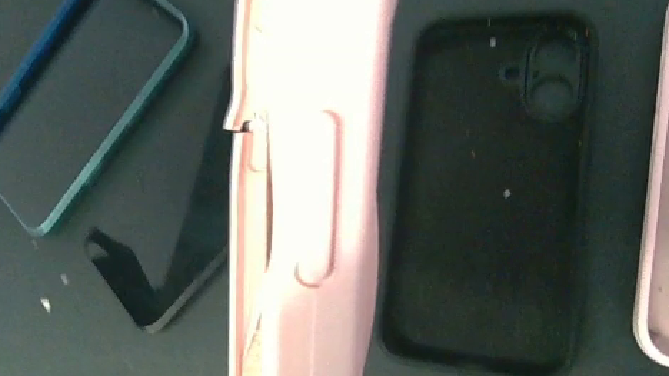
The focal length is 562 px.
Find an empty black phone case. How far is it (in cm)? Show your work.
Location: (491, 190)
Opposite edges: (472, 367), (516, 15)
Size in pixels = √((516 - 472)² + (367 - 15)²) = 355 px
Physical size ≈ 15.0 cm
Distance from the camera = focal length × physical size / size in pixels = 562 × 15.0 / 355 = 23.7 cm
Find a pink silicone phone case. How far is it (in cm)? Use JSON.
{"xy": [316, 142], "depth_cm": 5.5}
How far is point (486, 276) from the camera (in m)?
0.227
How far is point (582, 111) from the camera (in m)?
0.224
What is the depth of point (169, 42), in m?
0.298
